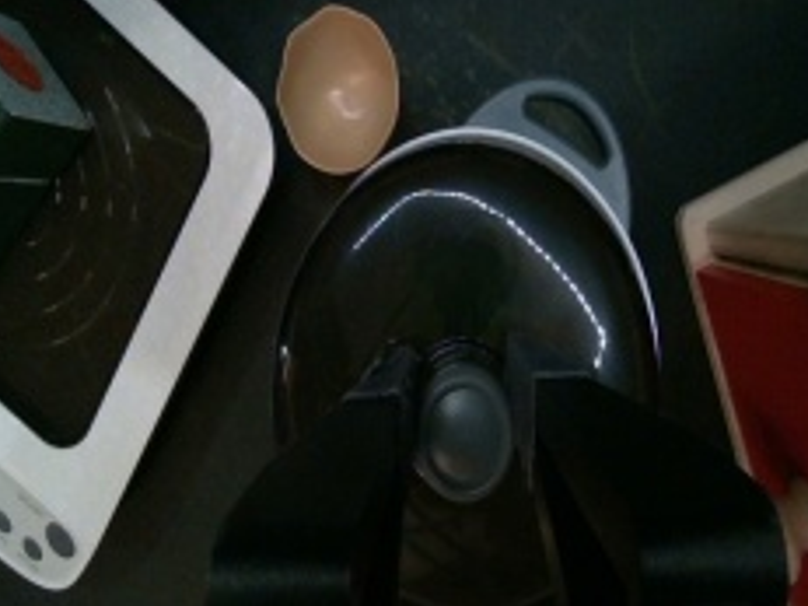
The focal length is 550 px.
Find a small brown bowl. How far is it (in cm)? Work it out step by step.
Position in the image: (337, 78)
Endpoints: (278, 89), (397, 89)
Size in pixels = 397 - 278 = 119 px
Physical size ≈ 4.3 cm
Distance from the camera = focal length * physical size / size in pixels = 550 * 4.3 / 119 = 19.9 cm
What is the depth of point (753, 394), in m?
0.20
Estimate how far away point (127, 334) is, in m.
0.21
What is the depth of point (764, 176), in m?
0.21
